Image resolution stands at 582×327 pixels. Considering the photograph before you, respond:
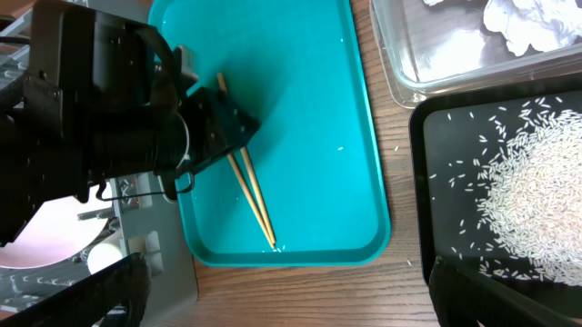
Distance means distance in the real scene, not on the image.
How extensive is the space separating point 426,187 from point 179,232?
34.7 centimetres

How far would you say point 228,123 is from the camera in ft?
0.958

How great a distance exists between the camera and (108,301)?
0.244ft

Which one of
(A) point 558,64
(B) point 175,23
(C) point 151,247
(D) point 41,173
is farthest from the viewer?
(B) point 175,23

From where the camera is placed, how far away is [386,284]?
1.063 feet

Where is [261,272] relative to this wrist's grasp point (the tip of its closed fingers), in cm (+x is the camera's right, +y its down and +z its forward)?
(-3.7, 11.5, 30.6)

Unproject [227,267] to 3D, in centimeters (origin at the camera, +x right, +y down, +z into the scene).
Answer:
(-8.8, 15.3, 42.8)

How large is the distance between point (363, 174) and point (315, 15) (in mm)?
189

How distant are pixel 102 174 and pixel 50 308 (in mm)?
181

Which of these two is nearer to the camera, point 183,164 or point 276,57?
point 183,164

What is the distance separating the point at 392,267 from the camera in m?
0.319

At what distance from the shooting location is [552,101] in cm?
24.5

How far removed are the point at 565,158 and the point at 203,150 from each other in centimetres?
31.8

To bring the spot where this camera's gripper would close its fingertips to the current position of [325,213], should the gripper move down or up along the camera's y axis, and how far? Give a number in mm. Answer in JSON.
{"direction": "down", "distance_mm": 25}

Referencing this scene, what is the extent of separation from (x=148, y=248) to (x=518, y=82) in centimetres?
45.9

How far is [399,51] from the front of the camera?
0.968ft

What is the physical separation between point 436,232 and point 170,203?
354 millimetres

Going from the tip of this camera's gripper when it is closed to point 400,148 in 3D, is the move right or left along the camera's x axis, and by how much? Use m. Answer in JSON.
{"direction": "right", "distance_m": 0.116}

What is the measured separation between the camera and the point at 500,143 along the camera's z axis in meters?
0.264

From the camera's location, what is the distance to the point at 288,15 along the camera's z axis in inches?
13.85

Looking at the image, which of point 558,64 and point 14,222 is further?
point 558,64

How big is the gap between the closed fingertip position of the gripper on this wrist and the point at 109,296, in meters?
0.050

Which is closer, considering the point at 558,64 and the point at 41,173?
the point at 41,173

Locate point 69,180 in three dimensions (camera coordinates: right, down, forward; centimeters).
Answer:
(-13.8, 1.1, 18.4)

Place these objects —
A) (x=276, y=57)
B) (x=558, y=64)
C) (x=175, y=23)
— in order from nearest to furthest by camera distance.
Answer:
1. (x=558, y=64)
2. (x=276, y=57)
3. (x=175, y=23)

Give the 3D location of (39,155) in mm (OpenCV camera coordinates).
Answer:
(-141, -4, 165)

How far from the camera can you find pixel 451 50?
0.901 ft
